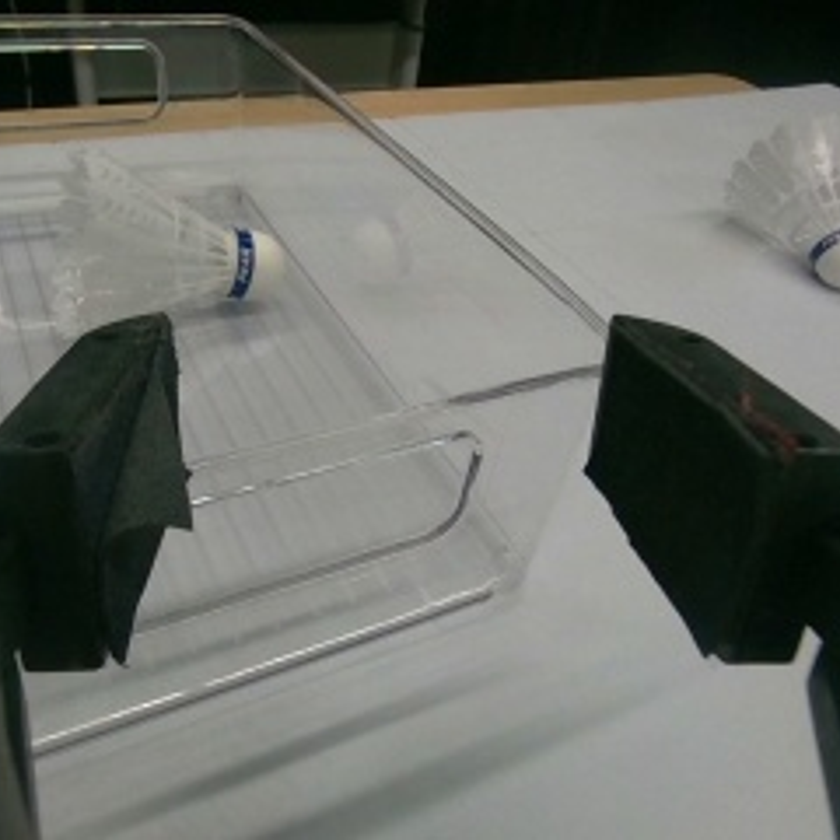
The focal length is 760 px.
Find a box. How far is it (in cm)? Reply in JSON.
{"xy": [390, 383], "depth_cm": 26.8}
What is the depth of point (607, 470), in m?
0.107
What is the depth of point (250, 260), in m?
0.273
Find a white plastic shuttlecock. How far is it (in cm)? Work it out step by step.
Location: (789, 187)
Edge pixels: (780, 128), (812, 272)
Size in pixels = sqrt((812 - 780)^2 + (272 - 128)^2) = 148 px
Physical size: about 7.1 cm
Depth = focal length * physical size / size in pixels = 760 * 7.1 / 148 = 36.5 cm
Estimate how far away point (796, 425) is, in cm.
7.9
